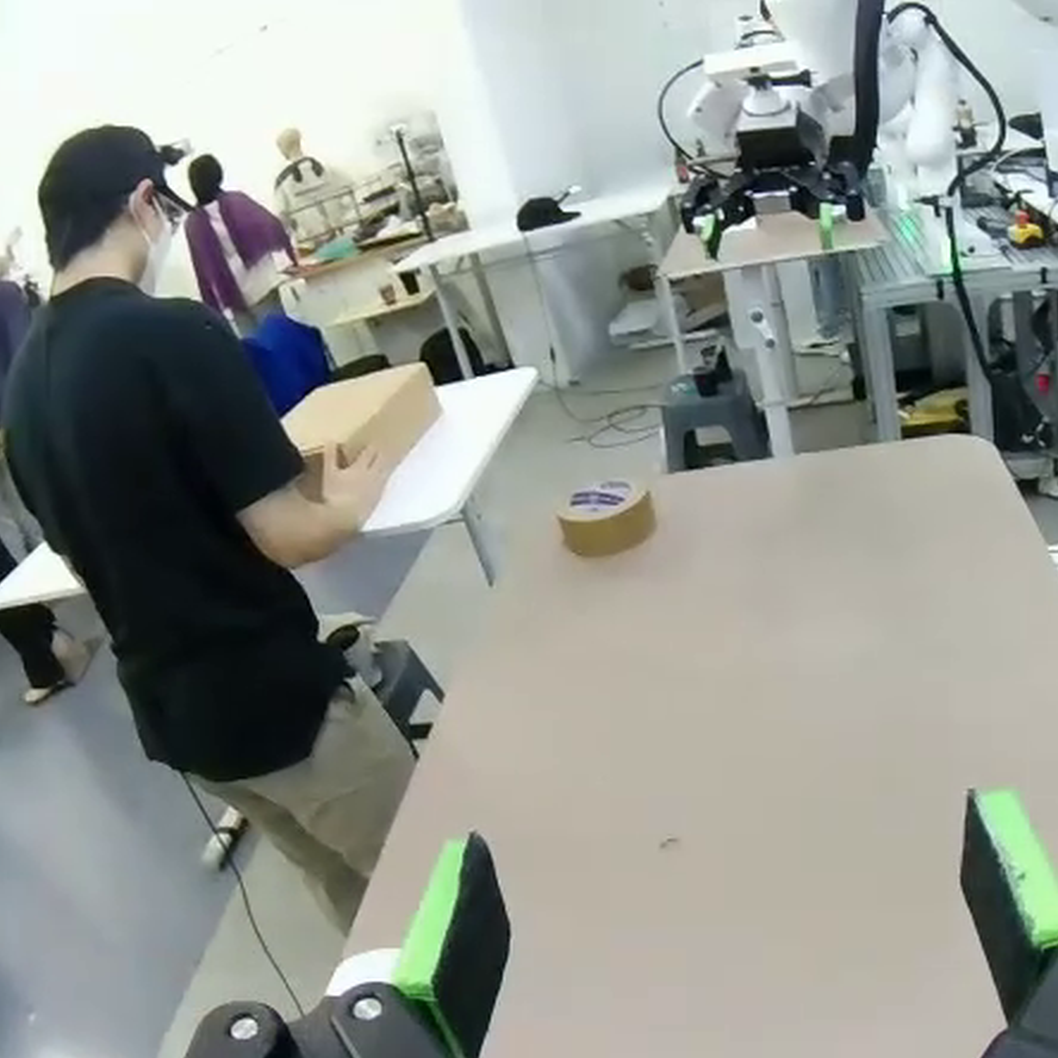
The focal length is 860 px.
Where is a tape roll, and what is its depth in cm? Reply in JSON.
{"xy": [608, 518], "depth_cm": 93.2}
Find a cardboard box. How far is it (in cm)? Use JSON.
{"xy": [387, 411], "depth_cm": 135.9}
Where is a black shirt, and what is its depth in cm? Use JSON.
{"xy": [141, 425], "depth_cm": 74.4}
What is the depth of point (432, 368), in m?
3.829
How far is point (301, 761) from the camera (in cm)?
95.1
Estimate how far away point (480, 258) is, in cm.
328.6
